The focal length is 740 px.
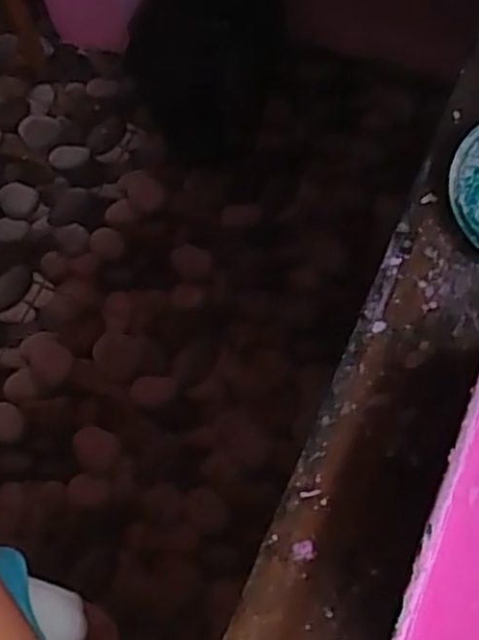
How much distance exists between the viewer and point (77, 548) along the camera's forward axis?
1237 mm

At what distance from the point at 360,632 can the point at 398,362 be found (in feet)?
0.651

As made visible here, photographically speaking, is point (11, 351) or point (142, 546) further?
point (11, 351)

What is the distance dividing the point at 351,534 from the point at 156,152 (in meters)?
1.243

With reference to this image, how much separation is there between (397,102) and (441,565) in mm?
1279

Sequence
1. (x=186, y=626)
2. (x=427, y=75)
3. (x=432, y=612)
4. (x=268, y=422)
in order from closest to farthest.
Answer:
(x=432, y=612) → (x=186, y=626) → (x=268, y=422) → (x=427, y=75)

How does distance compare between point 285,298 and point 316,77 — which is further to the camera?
point 316,77

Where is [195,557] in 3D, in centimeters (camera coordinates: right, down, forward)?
(-7.2, 38.9, 121.8)

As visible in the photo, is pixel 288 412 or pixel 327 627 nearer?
pixel 327 627

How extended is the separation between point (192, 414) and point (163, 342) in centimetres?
15.6

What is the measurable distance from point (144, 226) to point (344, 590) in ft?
3.559

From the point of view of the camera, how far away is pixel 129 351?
54.76 inches

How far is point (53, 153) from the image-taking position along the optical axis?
160.9 centimetres

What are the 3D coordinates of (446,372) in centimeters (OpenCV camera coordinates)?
(15.7, 4.0, 56.1)

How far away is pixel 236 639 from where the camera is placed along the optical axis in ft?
1.628

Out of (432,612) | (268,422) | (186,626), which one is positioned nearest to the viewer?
(432,612)

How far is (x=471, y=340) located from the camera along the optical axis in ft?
1.884

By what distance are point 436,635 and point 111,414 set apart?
93.0 centimetres

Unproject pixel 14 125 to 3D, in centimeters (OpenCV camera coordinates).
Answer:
(-49.2, -42.6, 164.0)

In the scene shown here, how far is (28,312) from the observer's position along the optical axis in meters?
1.436

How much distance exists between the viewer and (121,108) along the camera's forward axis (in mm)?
1633

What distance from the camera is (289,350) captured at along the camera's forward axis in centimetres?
136.4

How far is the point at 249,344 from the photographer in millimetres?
1382
